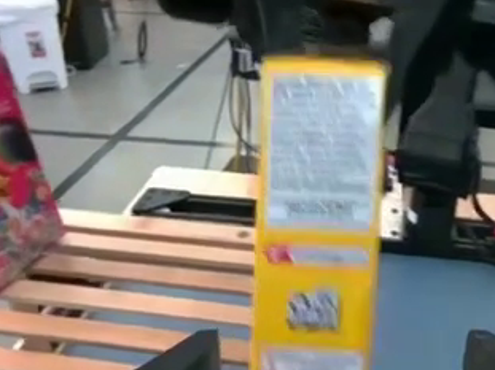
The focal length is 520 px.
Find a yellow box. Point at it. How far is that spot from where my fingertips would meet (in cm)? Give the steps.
Where the fingertips would meet: at (345, 352), depth ≈ 11.0 cm
Yellow box: at (322, 232), depth ≈ 17.4 cm
Ahead = object depth - fingertip depth = 17.4 - 11.0 = 6.4 cm
Right of the fingertips ≈ -0.2 cm
Down from the fingertips ≈ -2.9 cm
Distance = sqrt(ahead^2 + right^2 + down^2) = sqrt(6.4^2 + (-0.2)^2 + (-2.9)^2) = 7.0 cm
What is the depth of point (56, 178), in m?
2.620
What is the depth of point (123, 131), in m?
3.152
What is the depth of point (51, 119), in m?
3.272
